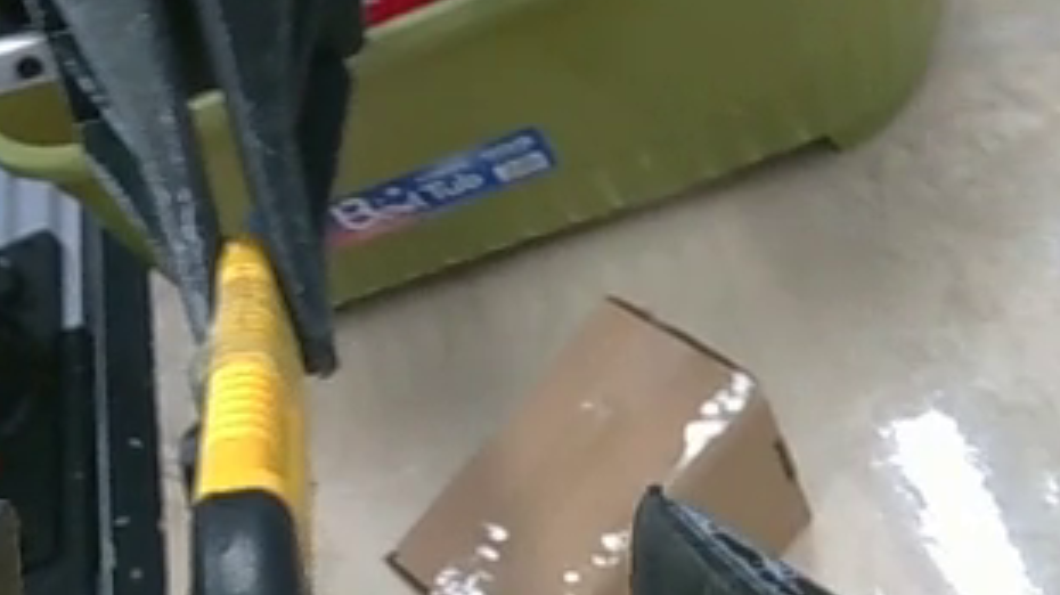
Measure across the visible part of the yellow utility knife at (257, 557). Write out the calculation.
Real span ≈ 1.0 cm
Edge pixels: (192, 563), (308, 553)
Span in pixels = √((308 − 192)² + (563 − 553)²) = 116 px
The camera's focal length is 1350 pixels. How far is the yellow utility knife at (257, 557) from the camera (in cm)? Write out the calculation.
Depth = focal length × real span / span in pixels = 1350 × 1.0 / 116 = 11.6 cm
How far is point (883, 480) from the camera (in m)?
0.465
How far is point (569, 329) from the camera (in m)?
0.555
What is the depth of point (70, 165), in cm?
48.7
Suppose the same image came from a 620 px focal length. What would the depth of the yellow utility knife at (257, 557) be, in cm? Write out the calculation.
Depth = focal length × real span / span in pixels = 620 × 1.0 / 116 = 5.3 cm
